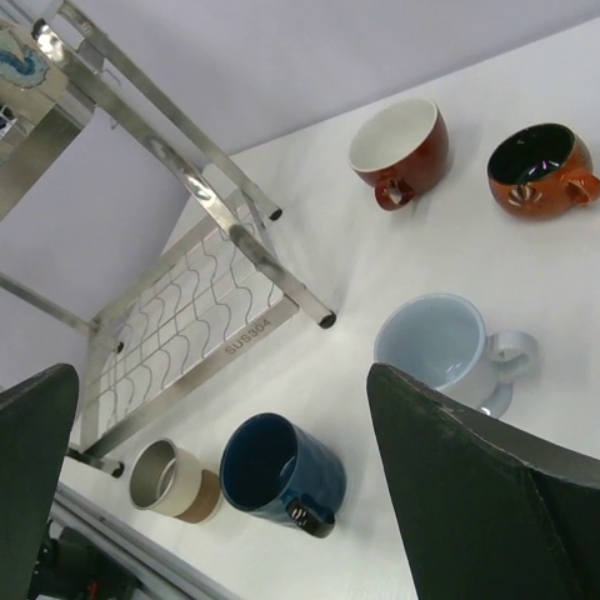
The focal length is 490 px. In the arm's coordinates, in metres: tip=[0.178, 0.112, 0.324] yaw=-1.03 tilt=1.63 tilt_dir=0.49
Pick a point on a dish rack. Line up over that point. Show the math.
Dish rack: at (160, 153)
Spot straight below the gripper: (539, 590)
Error right in the image ≈ -0.126 m
Error up in the image ≈ 0.352 m
Image right, in the arm's axes = (cos(yaw), sin(yaw)) = (cos(-1.03), sin(-1.03)) = (0.515, -0.857)
Image up, in the arm's axes = (-sin(yaw), cos(yaw)) = (0.857, 0.515)
Move = error right × image right + error up × image up = -0.126 × (0.515, -0.857) + 0.352 × (0.857, 0.515) = (0.237, 0.289) m
New position = tip + move = (0.178, 0.112) + (0.237, 0.289) = (0.415, 0.401) m
Distance to move = √(0.237² + 0.289²) = 0.374 m
Lined up to begin with (within 0.02 m)? 0.374 ≥ 0.02, so no
